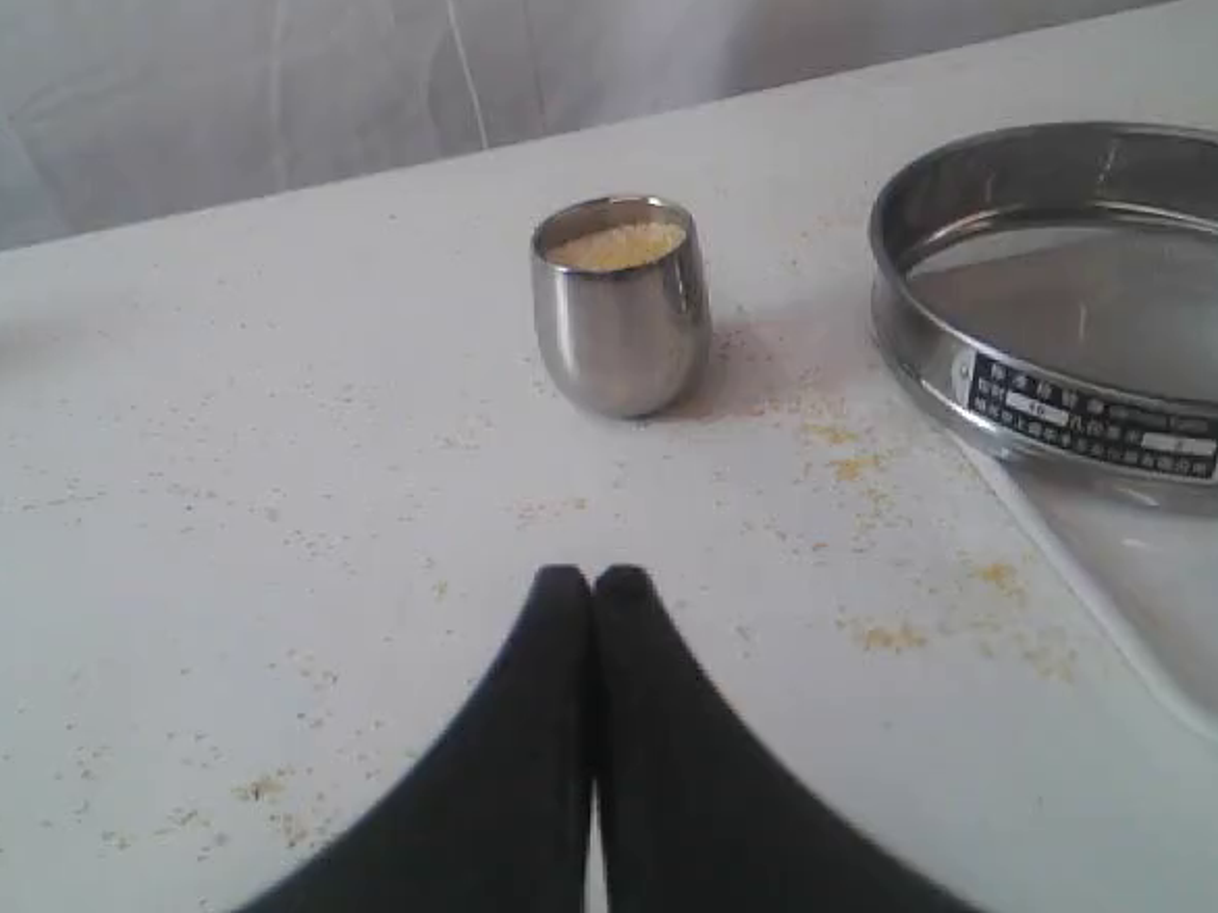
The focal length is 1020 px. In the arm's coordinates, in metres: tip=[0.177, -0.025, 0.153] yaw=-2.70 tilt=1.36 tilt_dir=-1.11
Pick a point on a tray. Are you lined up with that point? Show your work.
Tray: pixel (1164, 612)
Spot straight below the gripper: below the picture
Error right in the picture ≈ 0.162 m
Error up in the picture ≈ 0.140 m
Picture right, in the arm's axes = (cos(yaw), sin(yaw)) = (cos(-2.70), sin(-2.70)) = (-0.904, -0.427)
Picture up, in the arm's axes = (-sin(yaw), cos(yaw)) = (0.427, -0.904)
Move = error right * picture right + error up * picture up = 0.162 * (-0.904, -0.427) + 0.140 * (0.427, -0.904) = (-0.087, -0.196) m
Target = tip + move = (0.177, -0.025) + (-0.087, -0.196) = (0.090, -0.221) m
Length of the move = sqrt((-0.087)^2 + (-0.196)^2) = 0.214 m
Lined up (within 0.02 m)? 0.214 >= 0.02, so no
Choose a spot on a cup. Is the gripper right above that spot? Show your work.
Cup: pixel (622, 319)
Spot straight below the gripper: below the picture
Error right in the picture ≈ 0.006 m
Error up in the picture ≈ 0.252 m
Picture right, in the arm's axes = (cos(yaw), sin(yaw)) = (cos(-2.70), sin(-2.70)) = (-0.904, -0.427)
Picture up, in the arm's axes = (-sin(yaw), cos(yaw)) = (0.427, -0.904)
Move = error right * picture right + error up * picture up = 0.006 * (-0.904, -0.427) + 0.252 * (0.427, -0.904) = (0.102, -0.230) m
Target = tip + move = (0.177, -0.025) + (0.102, -0.230) = (0.279, -0.255) m
Length of the move = sqrt(0.102^2 + (-0.230)^2) = 0.252 m
Lined up (within 0.02 m)? 0.252 >= 0.02, so no
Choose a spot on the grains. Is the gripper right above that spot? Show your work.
Grains: pixel (618, 244)
Spot straight below the gripper: below the picture
Error right in the picture ≈ 0.006 m
Error up in the picture ≈ 0.296 m
Picture right, in the arm's axes = (cos(yaw), sin(yaw)) = (cos(-2.70), sin(-2.70)) = (-0.904, -0.427)
Picture up, in the arm's axes = (-sin(yaw), cos(yaw)) = (0.427, -0.904)
Move = error right * picture right + error up * picture up = 0.006 * (-0.904, -0.427) + 0.296 * (0.427, -0.904) = (0.121, -0.270) m
Target = tip + move = (0.177, -0.025) + (0.121, -0.270) = (0.298, -0.295) m
Length of the move = sqrt(0.121^2 + (-0.270)^2) = 0.296 m
Lined up (within 0.02 m)? 0.296 >= 0.02, so no
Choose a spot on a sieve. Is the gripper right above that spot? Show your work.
Sieve: pixel (919, 319)
Spot straight below the gripper: below the picture
Error right in the picture ≈ 0.111 m
Error up in the picture ≈ 0.233 m
Picture right, in the arm's axes = (cos(yaw), sin(yaw)) = (cos(-2.70), sin(-2.70)) = (-0.904, -0.427)
Picture up, in the arm's axes = (-sin(yaw), cos(yaw)) = (0.427, -0.904)
Move = error right * picture right + error up * picture up = 0.111 * (-0.904, -0.427) + 0.233 * (0.427, -0.904) = (-0.001, -0.258) m
Target = tip + move = (0.177, -0.025) + (-0.001, -0.258) = (0.176, -0.283) m
Length of the move = sqrt((-0.001)^2 + (-0.258)^2) = 0.258 m
Lined up (within 0.02 m)? 0.258 >= 0.02, so no
